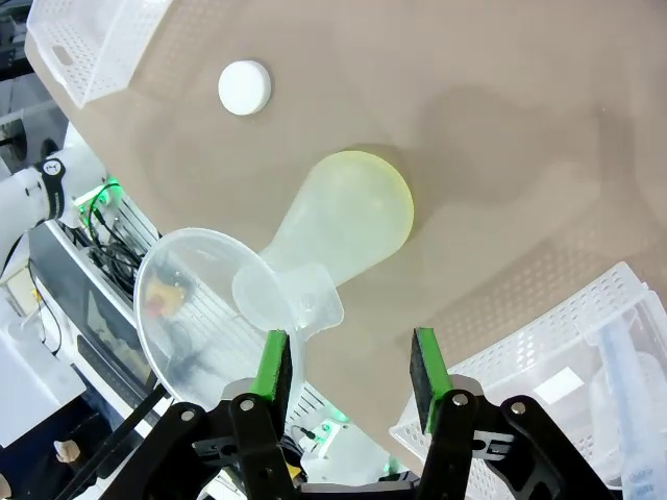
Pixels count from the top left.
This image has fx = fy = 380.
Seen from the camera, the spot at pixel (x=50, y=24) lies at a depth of 33.3 cm.
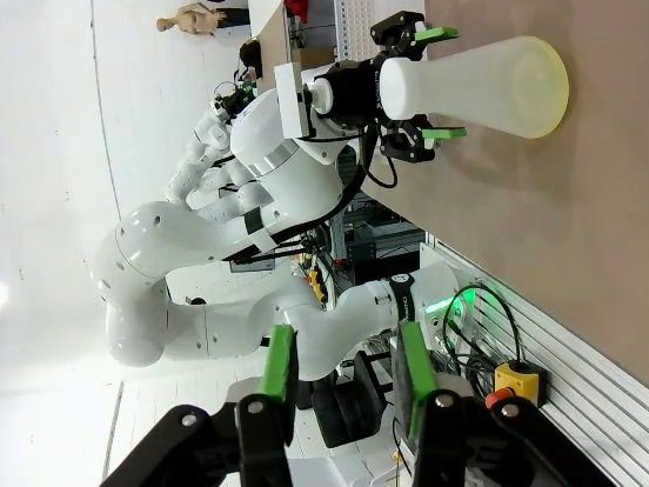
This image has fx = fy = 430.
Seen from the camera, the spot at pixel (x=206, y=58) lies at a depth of 368.9 cm.
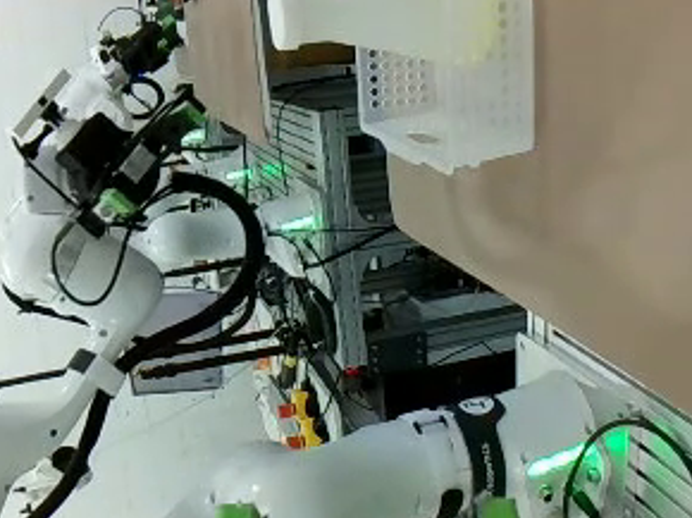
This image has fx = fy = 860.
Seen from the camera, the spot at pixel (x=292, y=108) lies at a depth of 198.1 cm.
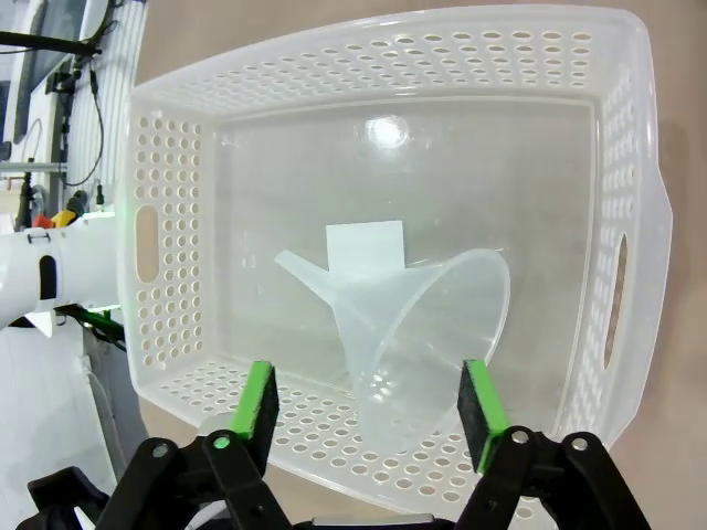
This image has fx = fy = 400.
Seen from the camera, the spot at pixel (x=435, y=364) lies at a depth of 21.6 cm.
